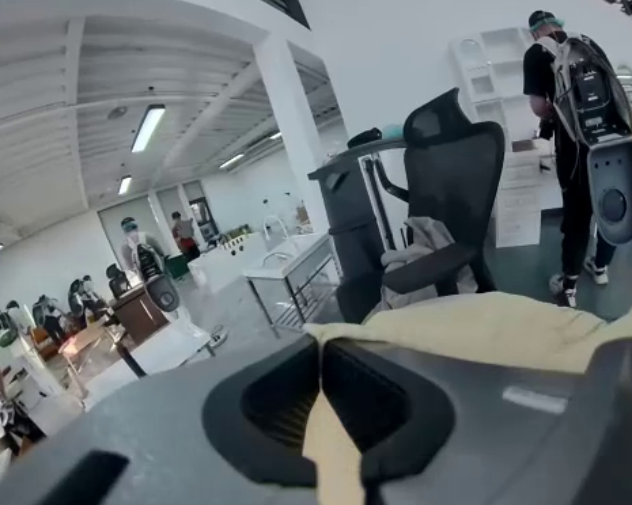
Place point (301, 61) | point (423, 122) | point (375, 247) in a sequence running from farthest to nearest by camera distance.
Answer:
1. point (301, 61)
2. point (375, 247)
3. point (423, 122)

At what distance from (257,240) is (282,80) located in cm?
311.6

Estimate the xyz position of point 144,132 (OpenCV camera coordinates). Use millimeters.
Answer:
(-2129, -1444, 1824)

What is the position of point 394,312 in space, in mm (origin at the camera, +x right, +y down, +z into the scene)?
(170, 133, 424)

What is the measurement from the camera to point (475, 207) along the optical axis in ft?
1.886

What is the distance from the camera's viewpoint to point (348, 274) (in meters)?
1.333

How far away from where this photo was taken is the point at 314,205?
1756 mm

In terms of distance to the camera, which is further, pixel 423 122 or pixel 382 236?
pixel 382 236

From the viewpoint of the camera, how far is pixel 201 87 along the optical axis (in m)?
1.926

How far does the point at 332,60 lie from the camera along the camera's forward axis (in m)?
1.806

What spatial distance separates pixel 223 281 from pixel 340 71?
3727 mm

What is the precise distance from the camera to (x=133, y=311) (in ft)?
7.150

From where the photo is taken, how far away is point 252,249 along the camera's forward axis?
400.2cm

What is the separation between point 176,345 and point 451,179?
144.2cm

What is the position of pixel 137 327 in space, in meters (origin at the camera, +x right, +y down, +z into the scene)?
(-2.378, 1.072, 2.188)

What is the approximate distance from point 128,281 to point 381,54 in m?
4.407

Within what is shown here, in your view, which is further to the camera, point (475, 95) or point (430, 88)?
point (430, 88)

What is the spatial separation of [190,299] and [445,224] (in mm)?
4022

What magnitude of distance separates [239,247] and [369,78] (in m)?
3.451

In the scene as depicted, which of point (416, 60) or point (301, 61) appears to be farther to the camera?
point (301, 61)

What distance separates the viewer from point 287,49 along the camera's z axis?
4.439 ft

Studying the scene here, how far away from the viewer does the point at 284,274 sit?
1.354m

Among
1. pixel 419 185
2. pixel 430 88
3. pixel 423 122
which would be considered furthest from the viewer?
pixel 430 88
